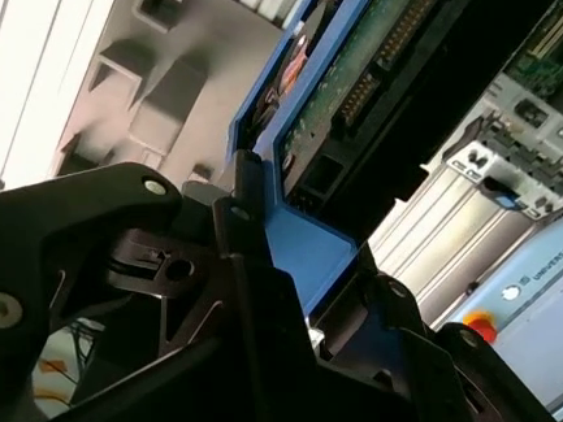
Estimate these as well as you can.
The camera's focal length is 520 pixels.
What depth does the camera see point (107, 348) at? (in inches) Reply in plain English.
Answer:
Around 47.7 inches.
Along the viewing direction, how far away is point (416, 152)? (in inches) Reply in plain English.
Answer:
It's roughly 5.1 inches from the lens.
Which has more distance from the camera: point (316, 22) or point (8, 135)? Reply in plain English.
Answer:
The more distant is point (8, 135).
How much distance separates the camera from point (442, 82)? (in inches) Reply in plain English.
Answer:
Somewhere near 4.8 inches.
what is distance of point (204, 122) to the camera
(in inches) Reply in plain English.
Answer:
Around 18.0 inches.
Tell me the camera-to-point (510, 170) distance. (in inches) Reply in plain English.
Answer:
Around 13.6 inches.
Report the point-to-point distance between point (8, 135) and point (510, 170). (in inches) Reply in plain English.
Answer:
Roughly 16.8 inches in a straight line.
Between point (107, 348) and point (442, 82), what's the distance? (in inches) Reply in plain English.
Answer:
I get 48.8 inches.
